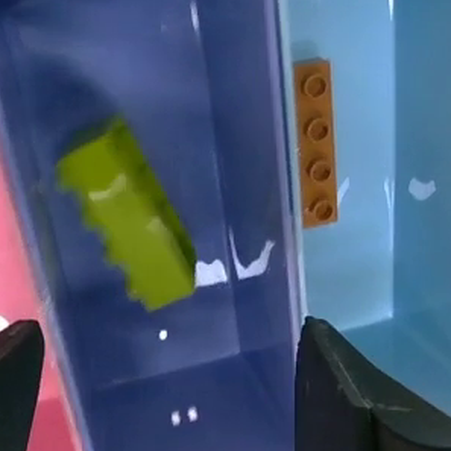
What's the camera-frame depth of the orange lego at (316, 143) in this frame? roughly 22.1 centimeters
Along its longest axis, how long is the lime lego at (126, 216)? roughly 6.3 centimeters
